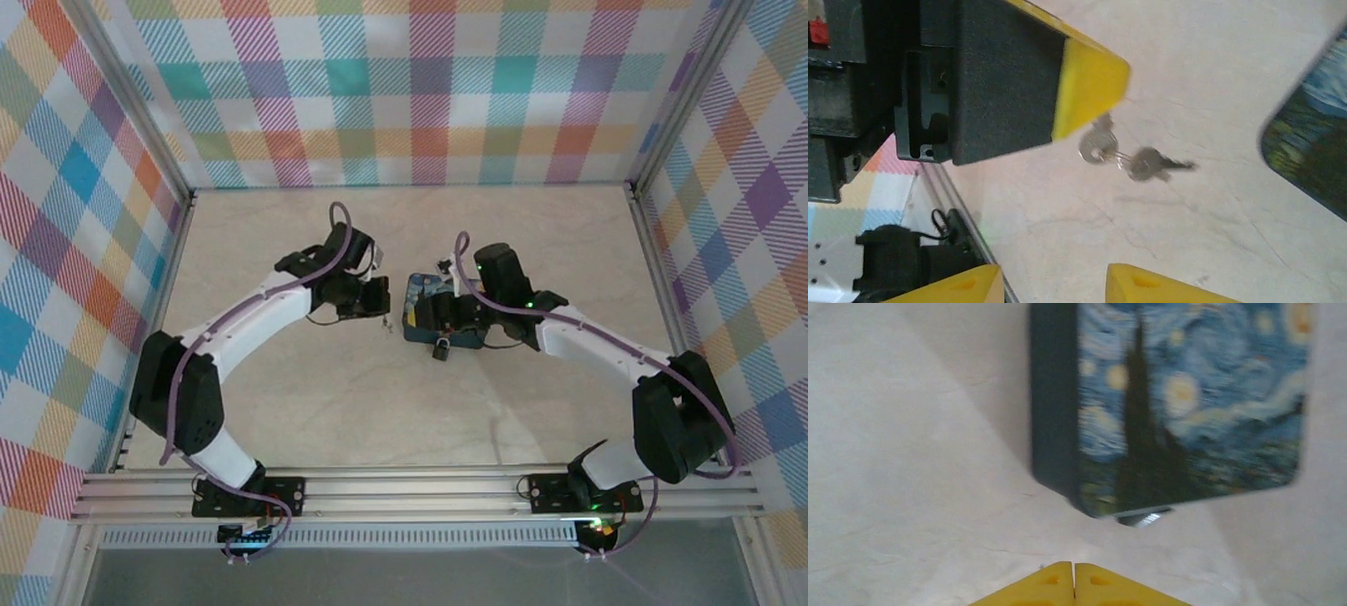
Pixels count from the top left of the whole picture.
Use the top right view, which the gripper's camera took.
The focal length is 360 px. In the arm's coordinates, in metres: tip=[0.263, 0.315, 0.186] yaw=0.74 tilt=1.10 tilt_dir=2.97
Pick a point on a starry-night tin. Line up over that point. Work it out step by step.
Starry-night tin: pixel (1310, 155)
Where the gripper would land: (1296, 273)
Error right in the picture ~ 0.038 m
Error up in the picture ~ 0.044 m
Picture right, in the arm's axes = (cos(yaw), sin(yaw)) = (cos(0.74), sin(0.74)) = (0.738, 0.674)
Picture up, in the arm's axes = (-sin(yaw), cos(yaw)) = (-0.674, 0.738)
Move = error right * picture right + error up * picture up = 0.038 * (0.738, 0.674) + 0.044 * (-0.674, 0.738) = (-0.002, 0.058) m
Goal = tip + move = (0.263, 0.315) + (-0.002, 0.058) = (0.261, 0.373) m
Distance to move = sqrt((-0.002)**2 + 0.058**2) = 0.058 m
Lined up to begin with (within 0.02 m)? 0.058 >= 0.02, so no
